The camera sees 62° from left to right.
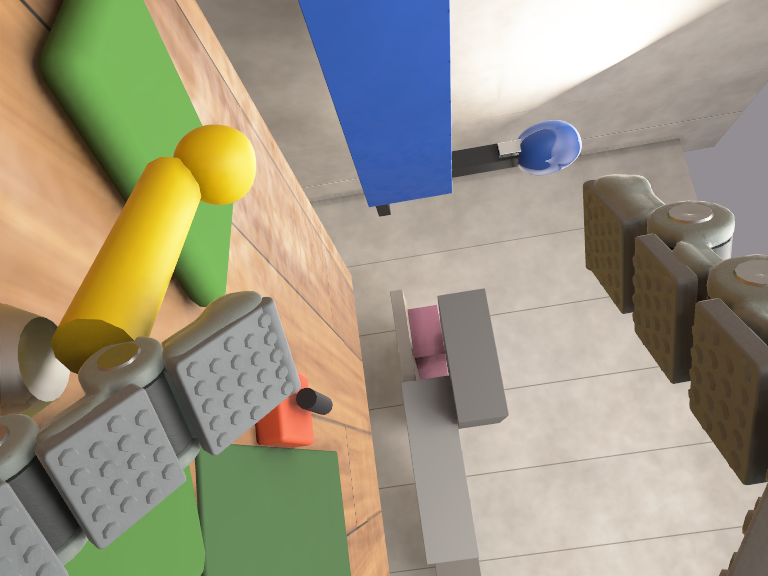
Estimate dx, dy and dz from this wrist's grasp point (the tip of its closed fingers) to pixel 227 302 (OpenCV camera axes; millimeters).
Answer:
(-25, 6, -26)

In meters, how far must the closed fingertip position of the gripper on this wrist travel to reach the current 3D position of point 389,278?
2.506

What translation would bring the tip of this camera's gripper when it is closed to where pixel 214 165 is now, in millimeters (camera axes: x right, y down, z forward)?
(-39, -28, 15)

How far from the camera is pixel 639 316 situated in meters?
0.124

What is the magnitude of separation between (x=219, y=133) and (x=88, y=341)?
2.81 inches

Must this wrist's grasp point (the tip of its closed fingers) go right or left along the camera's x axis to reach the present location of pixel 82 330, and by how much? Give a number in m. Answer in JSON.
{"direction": "left", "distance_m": 0.050}

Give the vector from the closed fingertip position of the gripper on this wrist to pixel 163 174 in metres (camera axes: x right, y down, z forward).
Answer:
(-0.050, -0.025, 0.009)

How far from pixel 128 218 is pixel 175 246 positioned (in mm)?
12

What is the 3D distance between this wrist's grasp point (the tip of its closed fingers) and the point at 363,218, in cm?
260.6

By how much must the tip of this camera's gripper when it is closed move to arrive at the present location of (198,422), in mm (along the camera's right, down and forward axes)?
(-29, 28, -33)

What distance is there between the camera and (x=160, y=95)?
31.8 cm

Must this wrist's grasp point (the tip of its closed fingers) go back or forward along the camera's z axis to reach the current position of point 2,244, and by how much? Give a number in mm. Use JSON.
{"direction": "forward", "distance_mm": 64}

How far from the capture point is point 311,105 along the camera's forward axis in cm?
206.9

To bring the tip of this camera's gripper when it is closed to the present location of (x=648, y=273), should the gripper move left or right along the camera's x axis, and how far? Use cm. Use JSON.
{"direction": "right", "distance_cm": 5.3}

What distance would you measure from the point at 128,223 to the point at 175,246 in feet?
0.036

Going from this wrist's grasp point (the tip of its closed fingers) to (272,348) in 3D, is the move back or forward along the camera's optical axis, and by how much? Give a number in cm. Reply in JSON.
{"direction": "back", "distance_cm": 2.3}

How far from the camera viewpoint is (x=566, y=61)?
2028 millimetres

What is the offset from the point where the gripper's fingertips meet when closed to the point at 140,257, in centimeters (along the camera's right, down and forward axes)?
(-4.6, -0.3, -1.8)

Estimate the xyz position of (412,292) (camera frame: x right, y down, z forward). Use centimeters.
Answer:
(11.8, 1.9, 262.9)

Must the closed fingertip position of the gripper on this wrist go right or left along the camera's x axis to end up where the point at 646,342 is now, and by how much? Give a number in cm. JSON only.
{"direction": "right", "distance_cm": 5.5}
